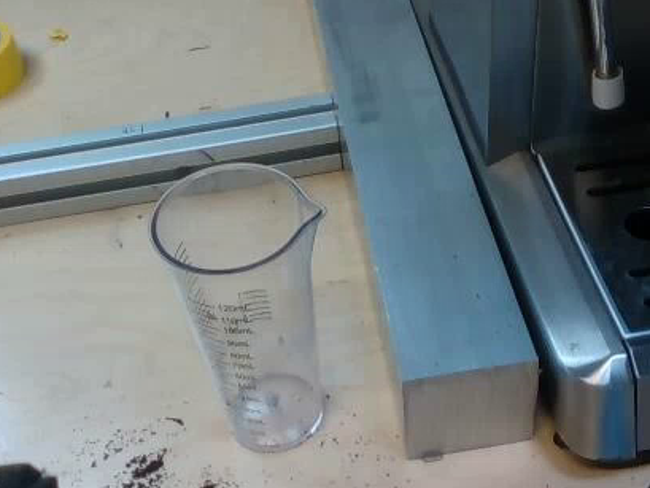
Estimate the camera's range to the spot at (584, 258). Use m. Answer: roughly 0.366 m
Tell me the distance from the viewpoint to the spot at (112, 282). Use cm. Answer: roughly 46.4 cm
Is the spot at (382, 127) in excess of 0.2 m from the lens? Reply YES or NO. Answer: YES
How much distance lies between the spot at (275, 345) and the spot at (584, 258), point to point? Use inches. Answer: roughly 4.9 in
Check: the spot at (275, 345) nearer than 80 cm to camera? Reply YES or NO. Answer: YES
